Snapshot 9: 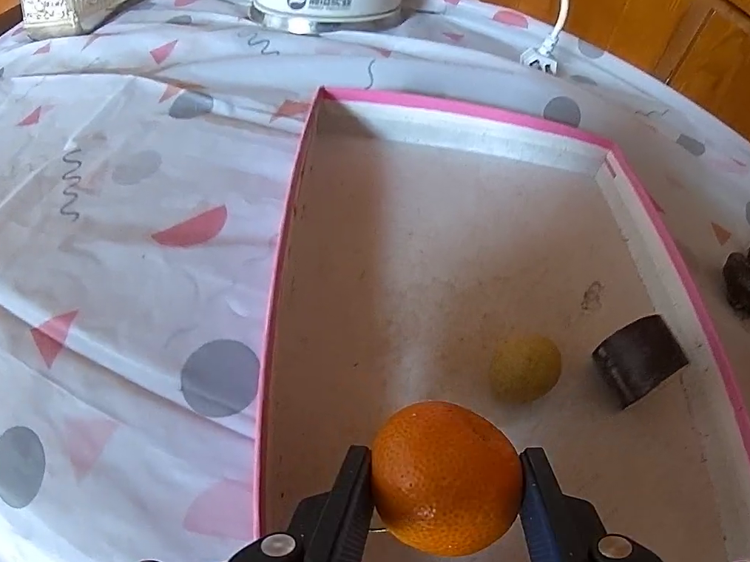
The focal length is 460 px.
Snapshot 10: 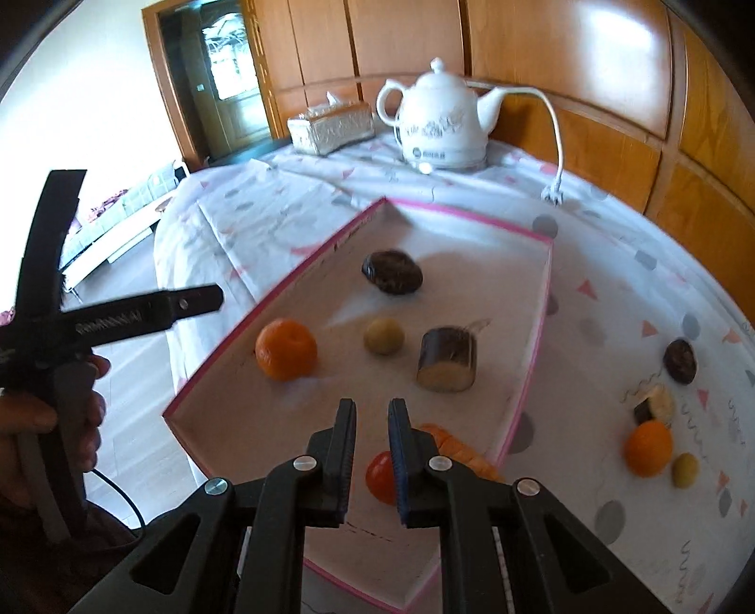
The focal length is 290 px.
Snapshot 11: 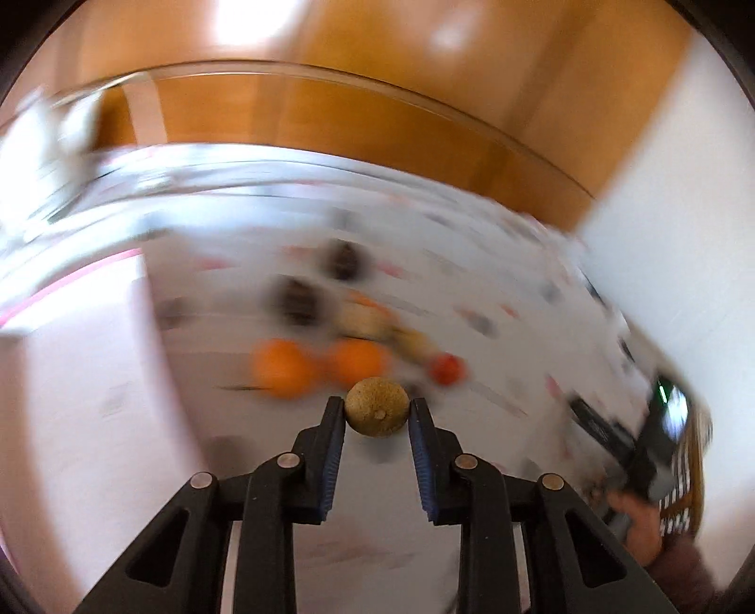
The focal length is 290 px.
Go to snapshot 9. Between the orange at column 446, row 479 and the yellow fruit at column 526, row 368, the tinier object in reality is the yellow fruit.
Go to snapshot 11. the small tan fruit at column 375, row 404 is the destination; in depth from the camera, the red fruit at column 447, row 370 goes closer
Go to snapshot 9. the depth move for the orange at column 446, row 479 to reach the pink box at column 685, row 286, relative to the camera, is farther
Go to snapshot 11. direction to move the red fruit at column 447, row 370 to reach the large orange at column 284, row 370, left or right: left
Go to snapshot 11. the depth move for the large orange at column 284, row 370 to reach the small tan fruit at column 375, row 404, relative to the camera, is closer
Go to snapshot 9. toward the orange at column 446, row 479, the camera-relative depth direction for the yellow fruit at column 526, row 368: closer
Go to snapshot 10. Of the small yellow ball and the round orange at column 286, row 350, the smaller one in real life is the small yellow ball.
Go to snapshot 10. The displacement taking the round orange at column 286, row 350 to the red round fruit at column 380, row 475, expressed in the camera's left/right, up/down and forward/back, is 2.2in right, 2.3in down and 1.7in back.
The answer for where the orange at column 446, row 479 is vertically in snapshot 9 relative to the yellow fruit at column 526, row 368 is down.
